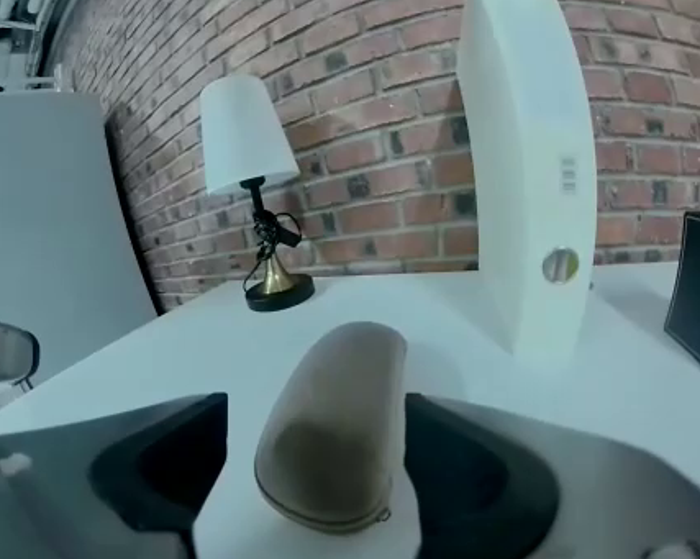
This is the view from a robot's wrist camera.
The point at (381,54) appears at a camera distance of 0.337 meters.
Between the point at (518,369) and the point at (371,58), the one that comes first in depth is the point at (518,369).
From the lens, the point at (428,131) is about 0.372 meters away.
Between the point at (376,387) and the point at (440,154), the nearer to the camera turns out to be the point at (376,387).
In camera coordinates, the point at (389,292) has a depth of 0.401 meters.
